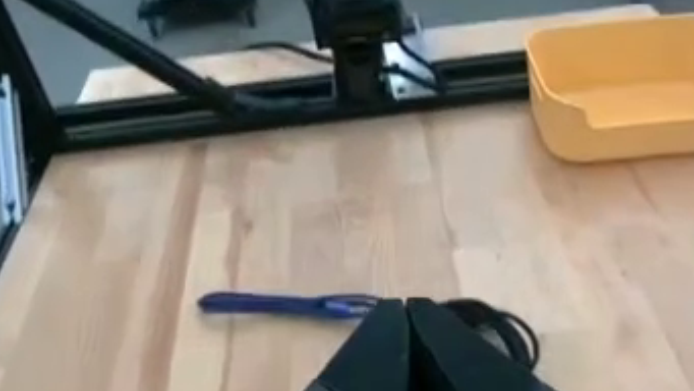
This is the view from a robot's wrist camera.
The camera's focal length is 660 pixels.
Of point x=656, y=302 and point x=249, y=168, is the latter farther from the camera? Reply YES or NO. YES
closest to cam between point x=135, y=300 and point x=552, y=351? Reply in plain English. Depth-wise, of point x=135, y=300 and point x=552, y=351, the nearer is point x=552, y=351.
Estimate how far point x=517, y=284 lies from point x=672, y=271 in the physical scene. Reply in plain English. The straight-line distance between point x=672, y=271 and point x=517, y=284 is 121 millimetres.
Guess how far point x=517, y=284 is from the lens. Reply in plain English. Measured from the camera, point x=517, y=284 is 529 millimetres away.
